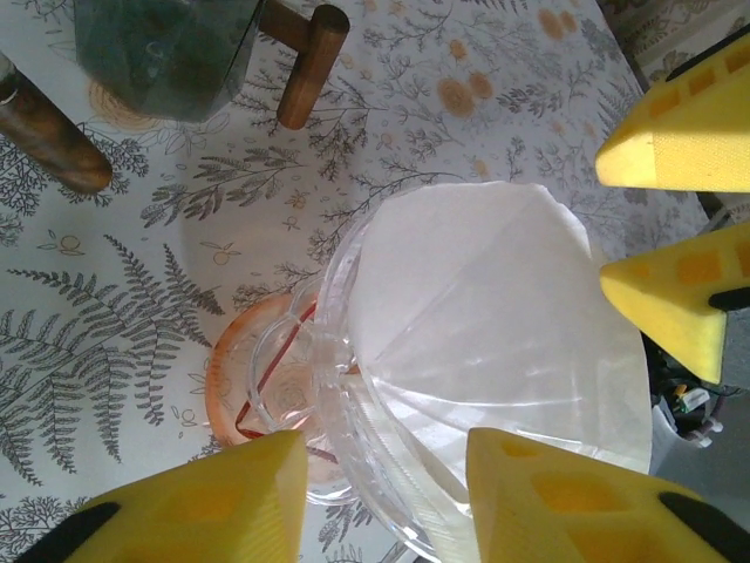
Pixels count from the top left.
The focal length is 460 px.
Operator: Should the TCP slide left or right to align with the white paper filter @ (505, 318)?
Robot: Looks like right.
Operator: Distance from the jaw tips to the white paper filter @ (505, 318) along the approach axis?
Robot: Estimated 6.6 cm.
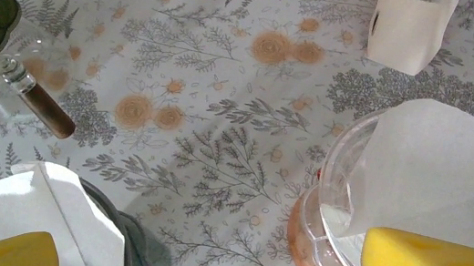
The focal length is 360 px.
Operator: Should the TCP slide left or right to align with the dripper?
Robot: Looks like left.
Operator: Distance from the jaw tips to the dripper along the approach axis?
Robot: Estimated 5.1 cm.
